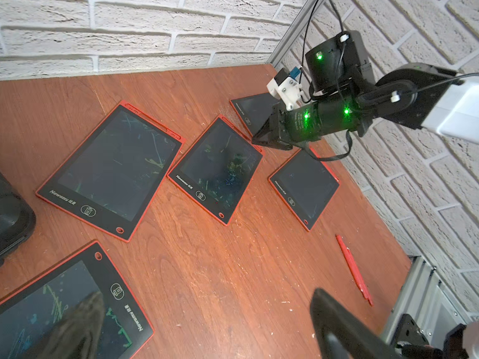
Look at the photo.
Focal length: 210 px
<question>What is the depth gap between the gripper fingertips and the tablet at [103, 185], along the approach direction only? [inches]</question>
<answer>9.1in</answer>
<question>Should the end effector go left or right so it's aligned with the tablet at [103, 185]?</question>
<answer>left</answer>
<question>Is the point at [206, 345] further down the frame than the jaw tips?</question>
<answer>yes</answer>
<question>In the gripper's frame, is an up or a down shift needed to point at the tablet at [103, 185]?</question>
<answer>down</answer>
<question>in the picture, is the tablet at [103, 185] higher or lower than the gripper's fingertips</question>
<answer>higher</answer>
